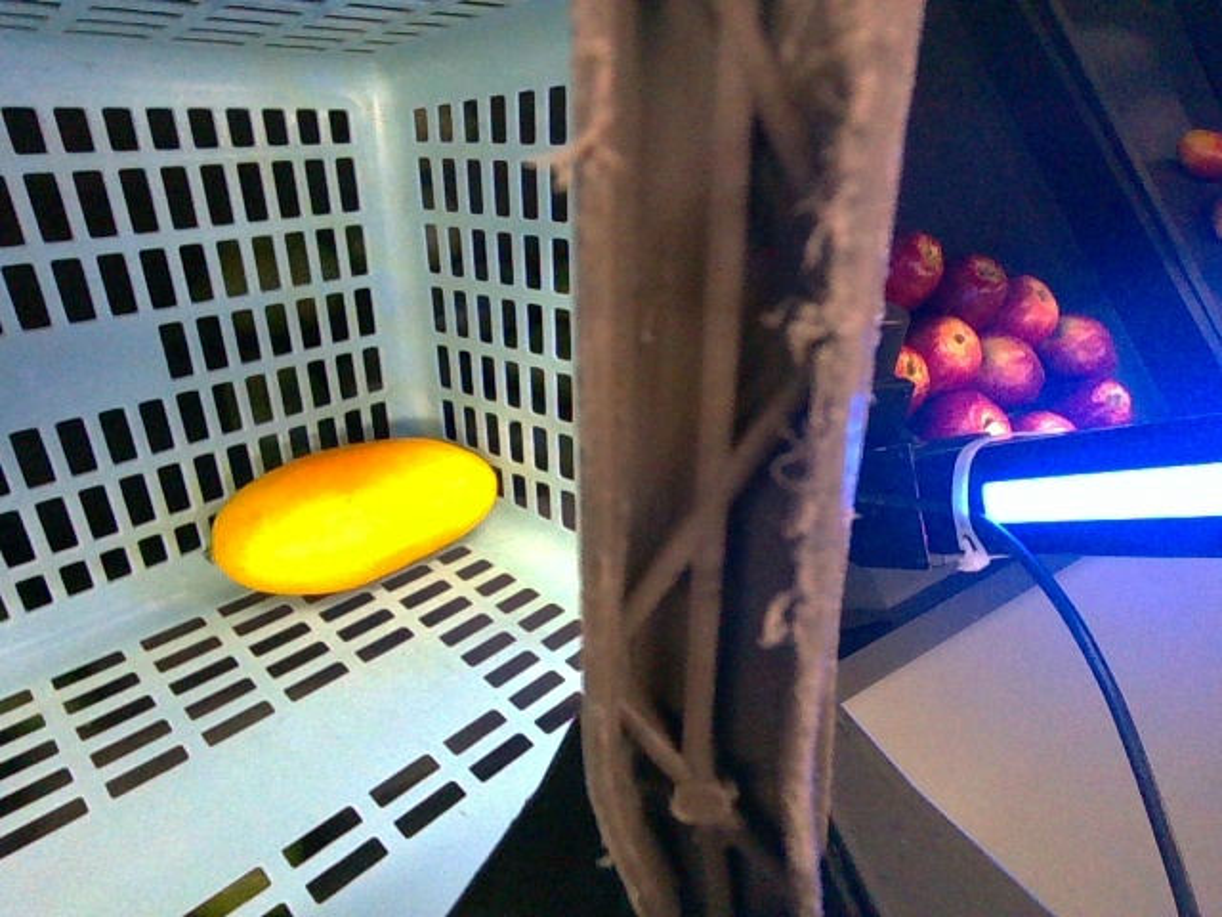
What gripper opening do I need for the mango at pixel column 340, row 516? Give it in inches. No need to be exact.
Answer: roughly 2 inches
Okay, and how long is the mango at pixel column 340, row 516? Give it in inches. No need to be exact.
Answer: My estimate is 5 inches.
